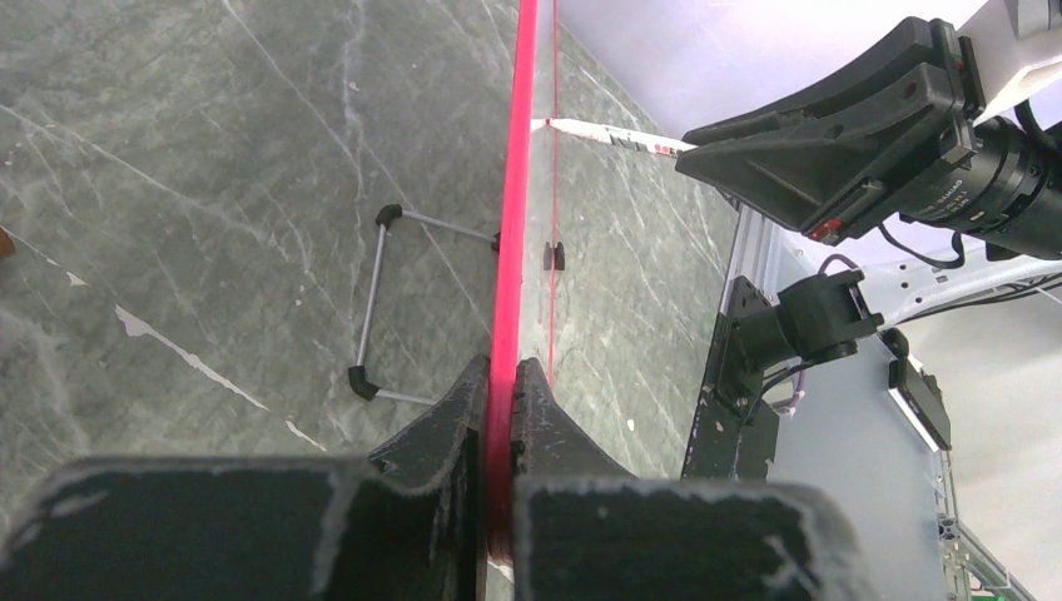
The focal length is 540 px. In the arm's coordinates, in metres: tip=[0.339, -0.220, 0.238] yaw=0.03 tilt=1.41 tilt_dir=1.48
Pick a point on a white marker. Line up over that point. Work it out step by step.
White marker: at (606, 134)
Spot straight below the gripper: (299, 480)
Gap right in the image ≈ 0.091 m
Gap up in the image ≈ 0.176 m
Image right, in the arm's axes = (cos(yaw), sin(yaw)) = (cos(0.03), sin(0.03)) = (1.000, 0.030)
Image up, in the arm's axes = (-sin(yaw), cos(yaw)) = (-0.030, 1.000)
Move = gap right · image right + gap up · image up = 0.091 · (1.000, 0.030) + 0.176 · (-0.030, 1.000) = (0.086, 0.179) m
Goal = tip + move = (0.339, -0.220) + (0.086, 0.179) = (0.425, -0.041) m
Distance to move = √(0.086² + 0.179²) = 0.199 m
Lined up before the move (within 0.02 m)? 0.199 ≥ 0.02, so no
